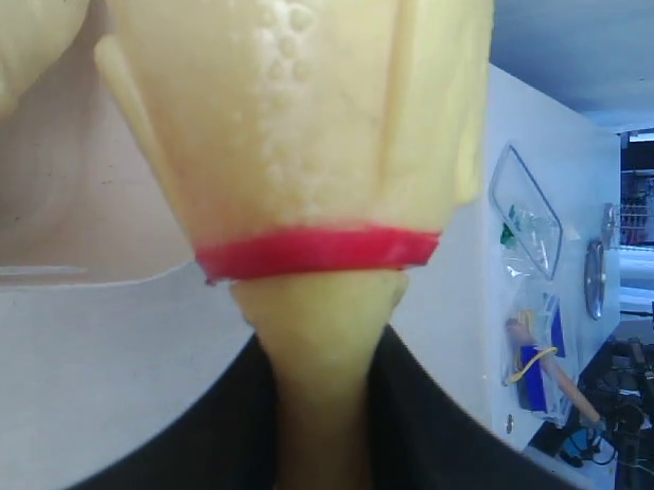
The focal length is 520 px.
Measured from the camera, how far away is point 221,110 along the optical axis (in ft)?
0.253

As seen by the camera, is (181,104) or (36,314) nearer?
(181,104)

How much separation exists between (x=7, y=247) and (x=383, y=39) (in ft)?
0.980

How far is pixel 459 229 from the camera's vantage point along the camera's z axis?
838mm

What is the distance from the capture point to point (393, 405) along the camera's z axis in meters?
0.078

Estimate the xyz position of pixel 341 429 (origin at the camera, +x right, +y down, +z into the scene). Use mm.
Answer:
(2, 26, 76)

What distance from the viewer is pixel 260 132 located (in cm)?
7.8

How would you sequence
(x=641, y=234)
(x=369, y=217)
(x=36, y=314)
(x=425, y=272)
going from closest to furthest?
(x=369, y=217), (x=36, y=314), (x=425, y=272), (x=641, y=234)

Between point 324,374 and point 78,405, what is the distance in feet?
1.010

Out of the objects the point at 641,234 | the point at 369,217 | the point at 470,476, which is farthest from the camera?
the point at 641,234

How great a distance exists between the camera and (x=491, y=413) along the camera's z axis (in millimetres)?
942

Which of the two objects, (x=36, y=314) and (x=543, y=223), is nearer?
(x=36, y=314)

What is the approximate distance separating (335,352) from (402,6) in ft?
0.186

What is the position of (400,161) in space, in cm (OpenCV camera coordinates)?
(1.2, -1.4, 8.6)

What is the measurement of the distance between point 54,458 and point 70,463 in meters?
0.012

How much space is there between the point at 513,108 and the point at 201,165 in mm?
1065

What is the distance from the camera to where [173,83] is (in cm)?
7.8

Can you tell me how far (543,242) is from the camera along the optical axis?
105.5cm

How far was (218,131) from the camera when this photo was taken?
78 millimetres

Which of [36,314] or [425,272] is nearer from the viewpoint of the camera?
[36,314]

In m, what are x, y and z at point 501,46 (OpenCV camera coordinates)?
(0.369, -0.421, 1.094)

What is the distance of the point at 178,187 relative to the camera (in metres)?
0.086

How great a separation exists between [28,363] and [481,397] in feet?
2.493
